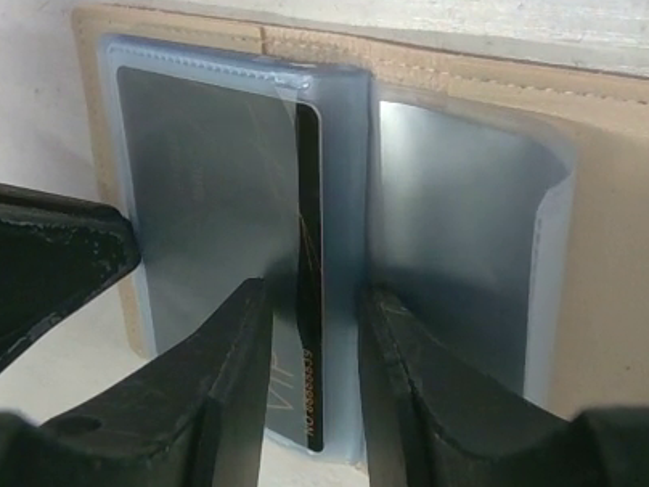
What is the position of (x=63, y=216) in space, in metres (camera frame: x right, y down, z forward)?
(-0.060, -0.006, 0.161)

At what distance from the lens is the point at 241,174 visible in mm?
147

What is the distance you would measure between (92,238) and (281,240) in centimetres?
4.8

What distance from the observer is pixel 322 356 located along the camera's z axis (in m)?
0.15

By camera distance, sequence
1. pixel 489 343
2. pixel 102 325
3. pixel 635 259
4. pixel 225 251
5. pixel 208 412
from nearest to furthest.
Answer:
pixel 208 412 → pixel 635 259 → pixel 489 343 → pixel 225 251 → pixel 102 325

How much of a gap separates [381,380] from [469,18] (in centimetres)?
6.2

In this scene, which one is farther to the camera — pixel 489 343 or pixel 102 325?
pixel 102 325

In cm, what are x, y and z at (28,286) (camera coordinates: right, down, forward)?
(-6.7, 1.0, 15.8)

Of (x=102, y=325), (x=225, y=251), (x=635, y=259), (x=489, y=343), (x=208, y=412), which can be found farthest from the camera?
(x=102, y=325)

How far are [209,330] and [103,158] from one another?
9.8 centimetres

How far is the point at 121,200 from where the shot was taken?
19.3 cm

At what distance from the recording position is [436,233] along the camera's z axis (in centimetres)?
13.5

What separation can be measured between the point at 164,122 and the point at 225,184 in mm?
20

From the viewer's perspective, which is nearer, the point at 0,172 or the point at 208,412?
the point at 208,412

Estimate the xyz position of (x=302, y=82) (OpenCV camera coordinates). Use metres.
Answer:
(-0.004, -0.030, 0.130)

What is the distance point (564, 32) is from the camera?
11.0cm

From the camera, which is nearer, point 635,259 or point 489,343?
point 635,259

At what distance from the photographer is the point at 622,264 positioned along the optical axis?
11.9 cm

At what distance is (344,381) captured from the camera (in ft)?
0.53

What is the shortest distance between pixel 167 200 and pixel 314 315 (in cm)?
4.5

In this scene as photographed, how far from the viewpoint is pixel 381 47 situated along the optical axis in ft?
0.42

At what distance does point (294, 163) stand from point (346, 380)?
0.173 ft

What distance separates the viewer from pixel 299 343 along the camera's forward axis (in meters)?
0.16
